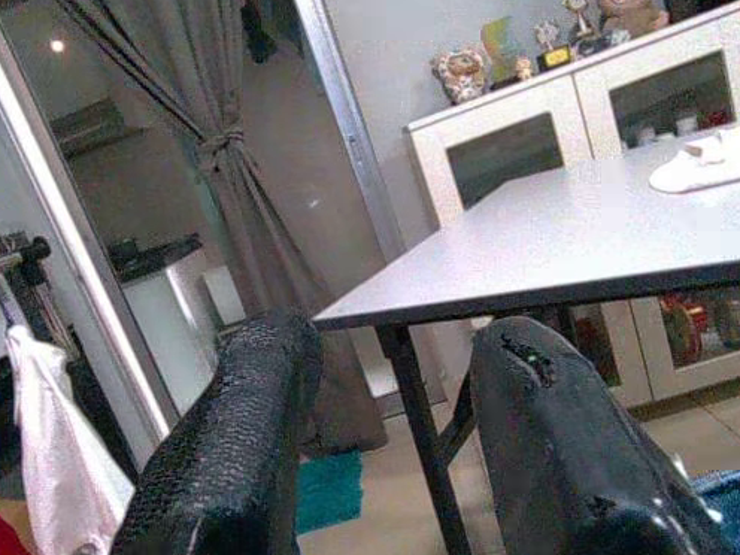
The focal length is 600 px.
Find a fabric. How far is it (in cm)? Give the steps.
Position in the image: (78, 493)
Edge pixels: (59, 348), (87, 552)
Apparent size = √((87 − 59)² + (552 − 348)²) = 206 px
True size ≈ 24.5 cm
Depth = focal length × true size / apparent size = 600 × 24.5 / 206 = 71.4 cm
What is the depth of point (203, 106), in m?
1.529
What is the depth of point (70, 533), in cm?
69.9
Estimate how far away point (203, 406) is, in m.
0.072
